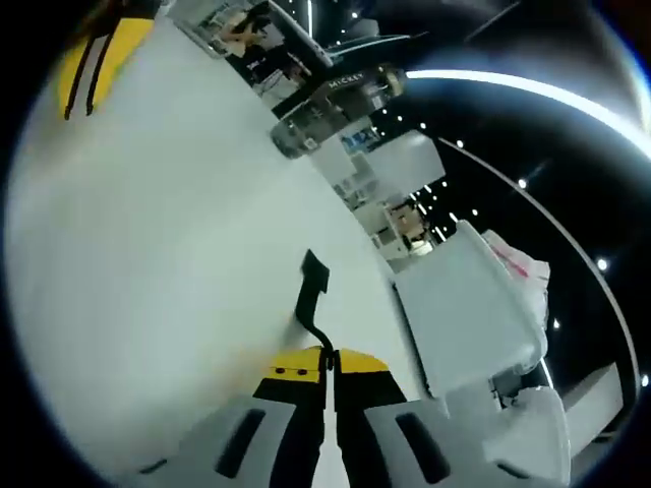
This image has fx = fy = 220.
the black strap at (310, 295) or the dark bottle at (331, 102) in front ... the black strap
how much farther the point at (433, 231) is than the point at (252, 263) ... 509.3 centimetres
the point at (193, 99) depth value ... 14.8 centimetres
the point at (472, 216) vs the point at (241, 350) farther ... the point at (472, 216)
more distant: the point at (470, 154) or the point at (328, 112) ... the point at (470, 154)
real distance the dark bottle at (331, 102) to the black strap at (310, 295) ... 26.3 centimetres
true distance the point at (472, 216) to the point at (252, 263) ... 561.5 centimetres
